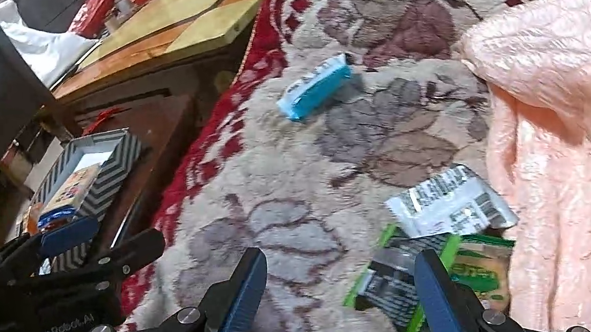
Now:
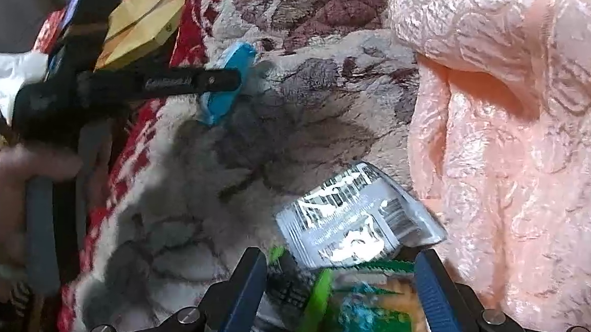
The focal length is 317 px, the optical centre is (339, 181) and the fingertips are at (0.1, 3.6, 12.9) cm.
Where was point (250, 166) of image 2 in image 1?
[354, 161]
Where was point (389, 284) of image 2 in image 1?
[484, 251]
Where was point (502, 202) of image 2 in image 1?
[558, 198]
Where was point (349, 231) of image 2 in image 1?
[452, 214]
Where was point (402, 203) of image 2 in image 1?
[490, 196]
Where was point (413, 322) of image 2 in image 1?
[499, 279]
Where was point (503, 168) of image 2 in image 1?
[558, 175]
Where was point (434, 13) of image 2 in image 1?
[521, 64]
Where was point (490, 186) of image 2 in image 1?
[551, 187]
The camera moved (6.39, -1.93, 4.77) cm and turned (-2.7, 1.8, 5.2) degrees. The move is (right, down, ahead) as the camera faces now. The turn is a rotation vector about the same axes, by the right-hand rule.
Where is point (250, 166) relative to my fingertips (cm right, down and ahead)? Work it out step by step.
In image 1: (354, 161)
Lens distortion: small
Corrected for the turn = (354, 161) rotated by (2.7, -1.8, -5.2) degrees = (342, 145)
Disparity in x = 342 - 250 = 92 px
Pixels from centre = 342 - 339 = 3 px
Depth = (focal length * move right - pixels from centre * move ahead) / disparity = (317 * 6.39 - 3 * 4.77) / 92 = (2025.63 - 14.31) / 92 = 2011.32 / 92 = 21.9 cm
Right of the camera = (x - centre x) * depth / focal length = (250 - 339) * 21.9 / 317 = -6.1 cm
Down from the camera = (y - centre y) * depth / focal length = (166 - 181) * 21.9 / 317 = -1.0 cm
From the fingertips = (right, down, depth) - fingertips = (-6.1, -1.0, 21.9) - (0.1, 3.6, 12.9) = (-6.2, -4.6, 9.0) cm
Between the fingers? no
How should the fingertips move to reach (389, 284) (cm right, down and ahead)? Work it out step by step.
In image 1: (484, 251)
Lens distortion: too large to triangulate
Depth by eye ≈ 13.3 cm
Right of the camera ≈ 2.2 cm
Down from the camera ≈ 4.5 cm
From the fingertips = (right, down, depth) - fingertips = (2.2, 4.5, 13.3) - (0.1, 3.6, 12.9) = (2.1, 0.9, 0.4) cm
Between the fingers? maybe
